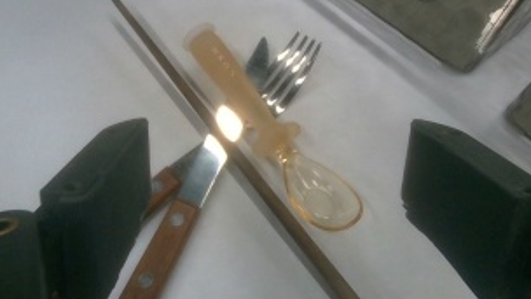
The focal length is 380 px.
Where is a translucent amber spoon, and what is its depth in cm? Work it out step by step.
Location: (324, 198)
Endpoints: (186, 39), (347, 226)
Size in pixels = √((347 - 186)² + (226 - 39)²) = 247 px
True size ≈ 12.9 cm
Distance from the camera = focal length × true size / size in pixels = 380 × 12.9 / 247 = 19.8 cm
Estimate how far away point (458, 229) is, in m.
0.080
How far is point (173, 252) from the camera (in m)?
0.161
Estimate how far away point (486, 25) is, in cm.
18.5
